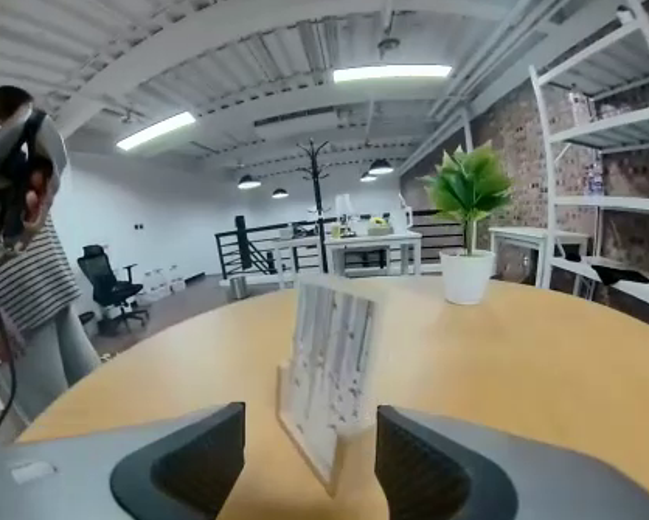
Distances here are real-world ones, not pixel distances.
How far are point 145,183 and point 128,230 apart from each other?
1056mm

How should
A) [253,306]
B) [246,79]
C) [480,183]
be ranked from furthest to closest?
[246,79], [253,306], [480,183]

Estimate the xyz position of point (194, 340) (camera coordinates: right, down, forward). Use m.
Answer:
(-0.247, 0.150, 0.390)

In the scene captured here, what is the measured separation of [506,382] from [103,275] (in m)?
3.945

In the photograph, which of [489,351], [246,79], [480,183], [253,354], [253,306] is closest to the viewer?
[489,351]

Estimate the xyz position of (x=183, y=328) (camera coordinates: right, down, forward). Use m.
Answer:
(-0.312, 0.146, 0.452)

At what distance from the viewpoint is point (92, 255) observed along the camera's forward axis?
237.0 cm

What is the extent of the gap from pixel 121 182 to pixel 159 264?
1725mm

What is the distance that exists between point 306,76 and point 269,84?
546 millimetres

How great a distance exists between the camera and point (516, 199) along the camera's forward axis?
248.1cm

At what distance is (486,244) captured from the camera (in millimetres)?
3218

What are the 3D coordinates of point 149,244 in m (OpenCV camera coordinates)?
(-3.373, -0.390, 3.909)

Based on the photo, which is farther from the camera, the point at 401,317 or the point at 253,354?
the point at 401,317

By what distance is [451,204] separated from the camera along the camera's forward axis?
41.2cm

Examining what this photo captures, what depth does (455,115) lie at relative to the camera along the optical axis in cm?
342.6

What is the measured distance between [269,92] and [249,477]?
426.5cm

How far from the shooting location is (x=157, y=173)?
4167mm

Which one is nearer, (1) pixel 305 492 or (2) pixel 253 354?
(1) pixel 305 492

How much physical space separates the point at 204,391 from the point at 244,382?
0.175ft

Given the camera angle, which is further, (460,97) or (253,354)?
(460,97)

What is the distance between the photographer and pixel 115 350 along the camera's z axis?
1.857 m

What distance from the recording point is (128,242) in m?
3.417

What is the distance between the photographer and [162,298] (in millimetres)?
3826
